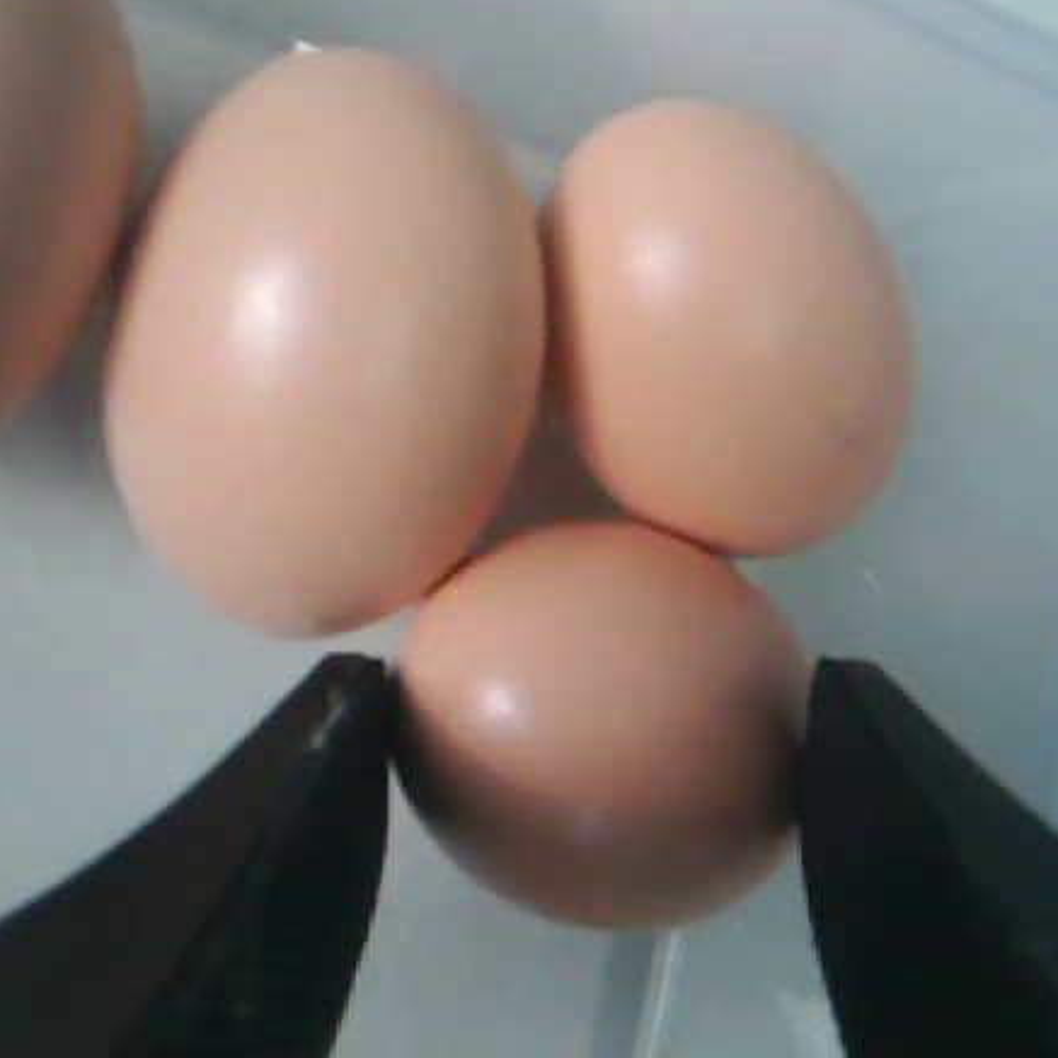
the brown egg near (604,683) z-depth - 0.11 m
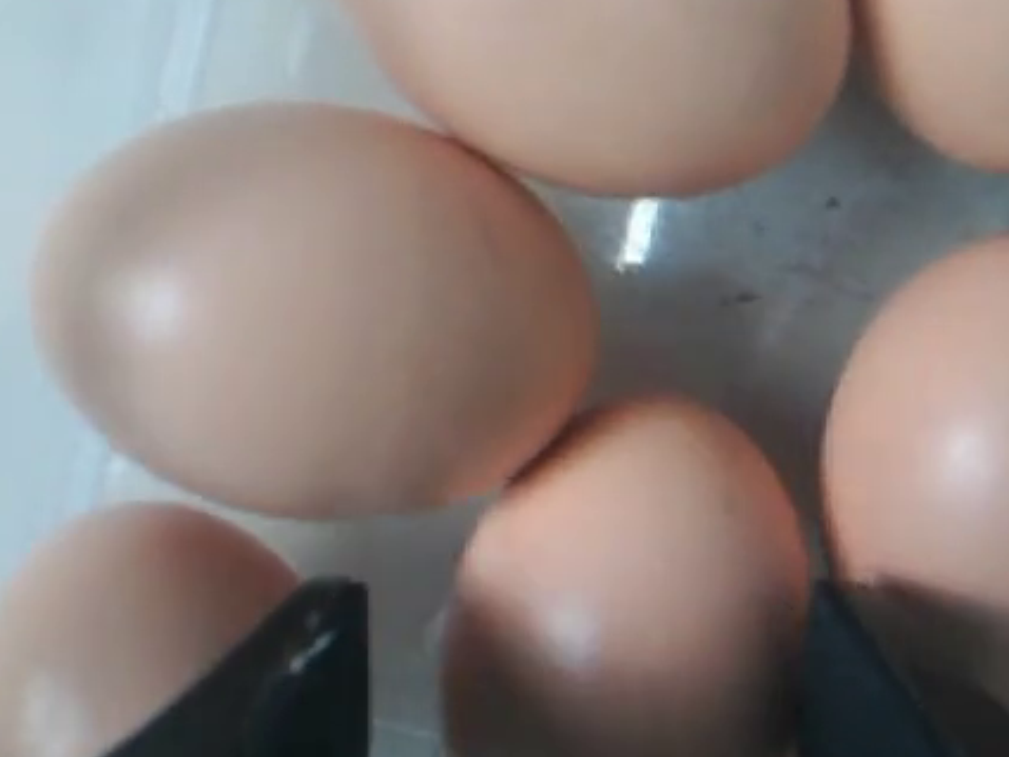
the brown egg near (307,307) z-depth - 0.10 m
